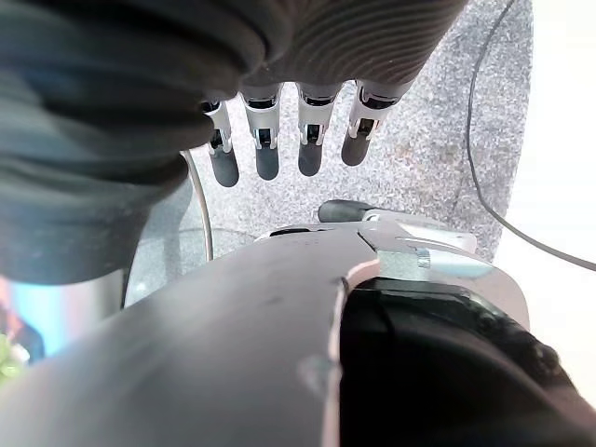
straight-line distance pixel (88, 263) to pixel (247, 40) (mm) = 48
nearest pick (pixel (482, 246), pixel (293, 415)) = pixel (293, 415)
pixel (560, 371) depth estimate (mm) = 70
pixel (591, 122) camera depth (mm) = 540
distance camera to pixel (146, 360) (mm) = 66
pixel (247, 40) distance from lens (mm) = 50
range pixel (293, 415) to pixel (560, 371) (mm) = 67
